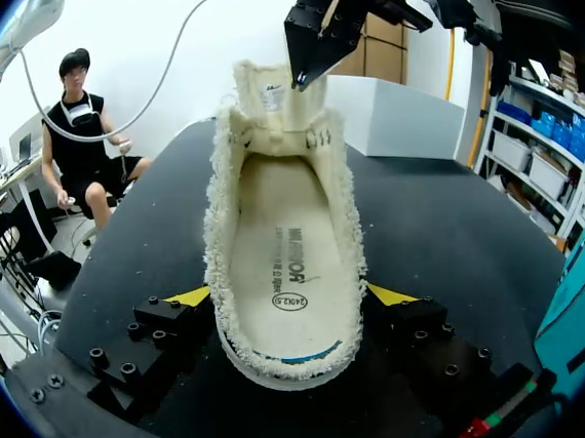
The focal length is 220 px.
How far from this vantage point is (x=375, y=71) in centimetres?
117.8

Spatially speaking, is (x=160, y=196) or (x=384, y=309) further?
(x=160, y=196)

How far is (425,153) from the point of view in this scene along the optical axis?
0.394m

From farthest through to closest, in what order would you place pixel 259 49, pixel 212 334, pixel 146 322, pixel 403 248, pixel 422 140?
pixel 259 49 > pixel 422 140 > pixel 403 248 > pixel 212 334 > pixel 146 322

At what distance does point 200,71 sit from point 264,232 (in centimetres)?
149.8

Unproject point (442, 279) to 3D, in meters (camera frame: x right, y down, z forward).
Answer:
(0.124, 0.051, 0.143)

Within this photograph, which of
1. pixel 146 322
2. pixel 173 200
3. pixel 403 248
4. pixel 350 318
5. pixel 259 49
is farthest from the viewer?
pixel 259 49

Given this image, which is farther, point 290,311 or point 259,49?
point 259,49

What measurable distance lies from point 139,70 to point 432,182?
174.9 cm

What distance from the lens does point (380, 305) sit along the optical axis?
3.30 inches

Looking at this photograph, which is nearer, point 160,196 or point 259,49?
point 160,196

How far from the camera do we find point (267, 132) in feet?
0.585

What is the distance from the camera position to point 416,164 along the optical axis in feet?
1.169

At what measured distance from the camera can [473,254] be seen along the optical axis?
16.3cm

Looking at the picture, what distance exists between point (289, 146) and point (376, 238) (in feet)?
0.370

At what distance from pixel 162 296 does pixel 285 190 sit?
12.1cm

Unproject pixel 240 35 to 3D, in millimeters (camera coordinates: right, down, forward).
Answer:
(-342, -1193, 1005)

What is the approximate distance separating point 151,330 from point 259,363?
0.044m

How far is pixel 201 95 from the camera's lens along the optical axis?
120.3cm

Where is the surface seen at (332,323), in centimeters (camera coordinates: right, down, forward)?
(1.8, 4.8, 9.1)

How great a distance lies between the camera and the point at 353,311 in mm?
90

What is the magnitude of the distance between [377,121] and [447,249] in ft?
0.830

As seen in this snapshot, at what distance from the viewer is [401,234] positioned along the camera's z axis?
19.0 centimetres
